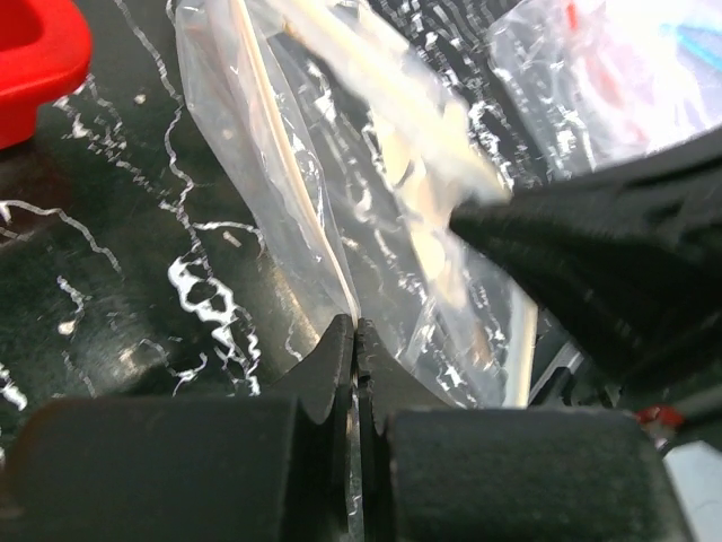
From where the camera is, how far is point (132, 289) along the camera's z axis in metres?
0.214

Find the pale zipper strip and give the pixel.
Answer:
[289,169]

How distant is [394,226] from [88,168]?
19.2cm

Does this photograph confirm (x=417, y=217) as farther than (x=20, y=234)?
Yes

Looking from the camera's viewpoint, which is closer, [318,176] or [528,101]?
[318,176]

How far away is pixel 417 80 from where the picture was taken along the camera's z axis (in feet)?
1.219

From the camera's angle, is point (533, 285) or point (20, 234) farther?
point (20, 234)

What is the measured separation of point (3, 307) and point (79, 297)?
1.08 inches

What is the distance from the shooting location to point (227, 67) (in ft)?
0.861

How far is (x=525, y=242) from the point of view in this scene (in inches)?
5.84

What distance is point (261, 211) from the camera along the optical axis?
10.34 inches

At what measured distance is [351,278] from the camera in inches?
11.49

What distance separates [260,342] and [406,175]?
0.537 feet

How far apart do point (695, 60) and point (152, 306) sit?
0.651 metres

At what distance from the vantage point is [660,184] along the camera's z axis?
10.7 cm

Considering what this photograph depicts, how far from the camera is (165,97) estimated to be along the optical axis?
0.799 ft

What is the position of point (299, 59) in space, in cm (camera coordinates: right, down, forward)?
(-4.4, -15.0, 30.5)

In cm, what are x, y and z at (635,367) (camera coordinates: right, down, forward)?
(8.3, 2.8, 13.2)
